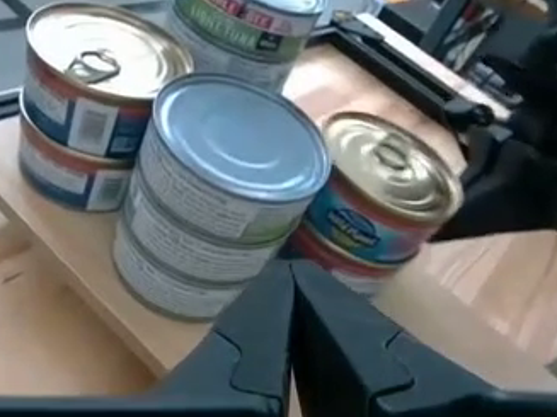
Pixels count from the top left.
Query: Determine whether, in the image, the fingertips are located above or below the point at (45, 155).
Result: Below
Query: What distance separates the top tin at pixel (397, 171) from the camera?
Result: 0.287 m
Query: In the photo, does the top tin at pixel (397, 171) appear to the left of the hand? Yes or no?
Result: No
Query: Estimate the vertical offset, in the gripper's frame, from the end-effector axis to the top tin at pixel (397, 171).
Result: Down by 0.032 m
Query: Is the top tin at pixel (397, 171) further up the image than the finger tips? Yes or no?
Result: Yes
